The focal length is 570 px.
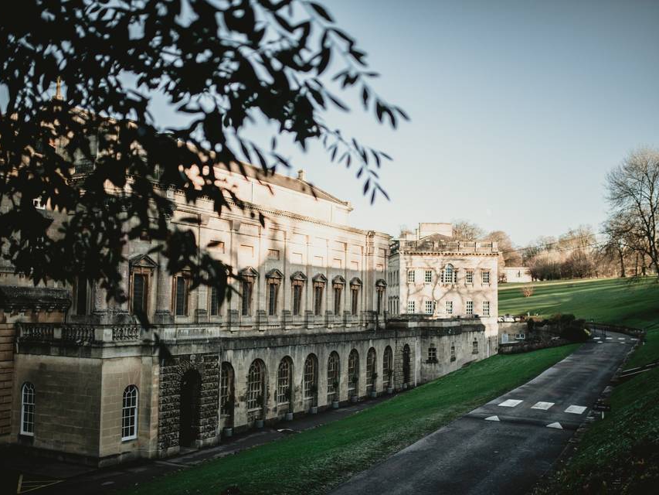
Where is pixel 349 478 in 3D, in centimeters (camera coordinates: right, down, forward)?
(56, 639, 1566)

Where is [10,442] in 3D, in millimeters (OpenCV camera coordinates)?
(-14623, 8945, 26188)

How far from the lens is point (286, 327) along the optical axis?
3990 cm

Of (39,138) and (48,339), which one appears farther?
(48,339)

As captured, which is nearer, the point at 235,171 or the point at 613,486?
the point at 613,486

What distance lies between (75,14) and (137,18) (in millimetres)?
910

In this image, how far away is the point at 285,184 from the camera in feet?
144

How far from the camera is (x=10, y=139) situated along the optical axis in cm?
822

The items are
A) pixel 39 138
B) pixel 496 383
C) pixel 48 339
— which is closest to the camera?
pixel 39 138

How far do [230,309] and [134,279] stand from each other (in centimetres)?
792

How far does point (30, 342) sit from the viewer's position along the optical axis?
26283 millimetres

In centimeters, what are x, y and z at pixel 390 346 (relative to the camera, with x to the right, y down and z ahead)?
(520, 845, 4811)

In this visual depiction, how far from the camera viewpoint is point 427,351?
54.0 m

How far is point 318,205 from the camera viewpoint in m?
46.9

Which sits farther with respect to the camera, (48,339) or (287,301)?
(287,301)

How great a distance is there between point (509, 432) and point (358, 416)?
13055mm

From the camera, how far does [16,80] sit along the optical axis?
799 cm

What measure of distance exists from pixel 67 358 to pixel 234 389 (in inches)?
372

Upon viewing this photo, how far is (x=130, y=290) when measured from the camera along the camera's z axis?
27.8 metres

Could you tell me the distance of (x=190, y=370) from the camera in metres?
27.7

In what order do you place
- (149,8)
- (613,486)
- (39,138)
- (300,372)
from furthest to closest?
(300,372) → (613,486) → (39,138) → (149,8)

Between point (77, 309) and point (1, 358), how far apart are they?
3950mm

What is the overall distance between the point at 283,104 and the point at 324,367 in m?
34.5
